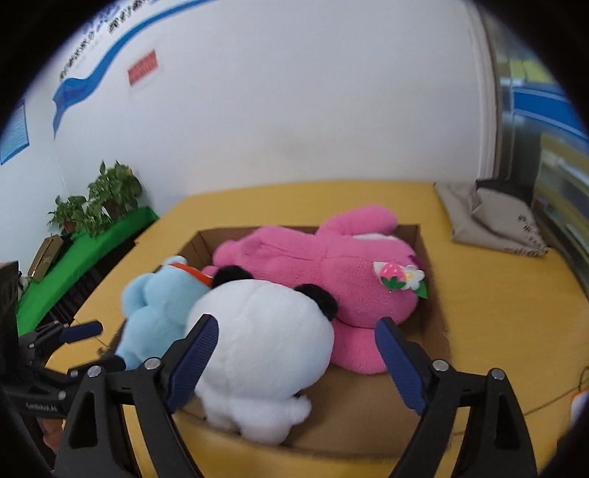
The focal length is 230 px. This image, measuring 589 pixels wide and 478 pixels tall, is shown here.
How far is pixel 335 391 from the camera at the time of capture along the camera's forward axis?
0.243m

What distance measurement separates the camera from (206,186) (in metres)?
0.980

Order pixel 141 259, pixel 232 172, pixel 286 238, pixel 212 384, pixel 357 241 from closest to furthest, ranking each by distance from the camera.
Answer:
pixel 212 384 → pixel 357 241 → pixel 286 238 → pixel 141 259 → pixel 232 172

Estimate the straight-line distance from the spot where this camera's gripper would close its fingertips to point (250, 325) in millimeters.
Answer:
78

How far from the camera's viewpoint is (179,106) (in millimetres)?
744

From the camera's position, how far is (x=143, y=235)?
0.769 metres

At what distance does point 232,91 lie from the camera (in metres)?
0.682

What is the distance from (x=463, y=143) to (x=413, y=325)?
2.446 ft

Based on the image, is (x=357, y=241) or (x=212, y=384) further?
(x=357, y=241)

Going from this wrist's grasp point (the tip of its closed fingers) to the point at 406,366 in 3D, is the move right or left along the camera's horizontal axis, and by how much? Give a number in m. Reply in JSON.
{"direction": "right", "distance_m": 0.041}

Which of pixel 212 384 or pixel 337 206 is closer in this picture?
pixel 212 384

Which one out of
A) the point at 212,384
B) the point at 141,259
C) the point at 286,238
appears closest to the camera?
the point at 212,384

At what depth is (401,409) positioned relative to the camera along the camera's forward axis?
0.203 meters

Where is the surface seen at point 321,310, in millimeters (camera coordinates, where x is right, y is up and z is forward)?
(27, -59, 233)

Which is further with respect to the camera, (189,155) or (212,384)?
(189,155)

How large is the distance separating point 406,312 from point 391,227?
14.1 cm

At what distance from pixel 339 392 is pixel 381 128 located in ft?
2.573

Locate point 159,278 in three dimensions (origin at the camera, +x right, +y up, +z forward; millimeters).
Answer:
(-197, -35, 286)

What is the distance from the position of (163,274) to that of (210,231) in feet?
0.639

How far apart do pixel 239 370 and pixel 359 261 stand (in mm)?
176

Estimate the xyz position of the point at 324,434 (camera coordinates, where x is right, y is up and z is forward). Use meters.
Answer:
(0.033, -0.208, 0.201)

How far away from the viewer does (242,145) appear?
0.825 m

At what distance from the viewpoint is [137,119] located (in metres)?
0.802

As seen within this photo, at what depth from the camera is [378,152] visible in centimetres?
72.3

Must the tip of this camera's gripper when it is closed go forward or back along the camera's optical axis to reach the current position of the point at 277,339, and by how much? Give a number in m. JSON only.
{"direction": "forward", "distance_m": 0.060}

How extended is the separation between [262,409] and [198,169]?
101.7 cm

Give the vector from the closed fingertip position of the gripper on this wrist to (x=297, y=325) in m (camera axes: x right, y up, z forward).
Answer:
(0.001, -0.029, 0.072)
